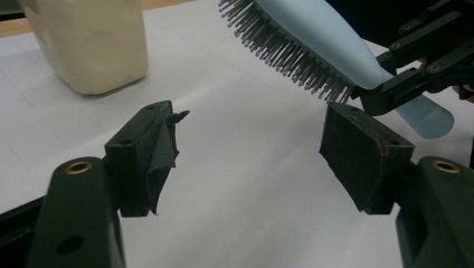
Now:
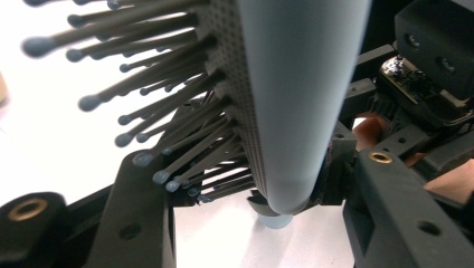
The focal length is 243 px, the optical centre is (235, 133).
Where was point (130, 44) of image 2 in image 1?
moved
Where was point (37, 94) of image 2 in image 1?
[163, 73]
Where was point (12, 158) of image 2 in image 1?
hidden
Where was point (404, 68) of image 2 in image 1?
out of view
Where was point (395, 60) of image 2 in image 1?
out of view
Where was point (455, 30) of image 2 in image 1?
out of view
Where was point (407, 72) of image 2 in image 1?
out of view
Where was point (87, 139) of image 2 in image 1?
[200, 99]
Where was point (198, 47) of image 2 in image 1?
moved
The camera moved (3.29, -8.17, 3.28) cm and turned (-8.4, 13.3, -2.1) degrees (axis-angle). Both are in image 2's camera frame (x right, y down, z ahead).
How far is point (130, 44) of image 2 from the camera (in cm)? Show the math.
Match in image 1: it moved, so can't triangulate
Depth ≈ 5.5 cm
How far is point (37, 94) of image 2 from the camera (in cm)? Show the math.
Match in image 1: (163, 73)
Lens distortion: small
With the camera's turn undone = (163, 73) rotated by (8.4, -13.3, 2.1) degrees = (93, 20)
Shift in y = 20 - 94 = -74 px
Pixels from centre = 20 - 133 = -113 px
Depth = (focal length · move down - pixels from centre · move ahead) / shift = (243 · (-8.17) - (-113) · 3.28) / (-74) = (-1985.31 - (-370.64)) / (-74) = -1614.67 / (-74) = 21.8 cm
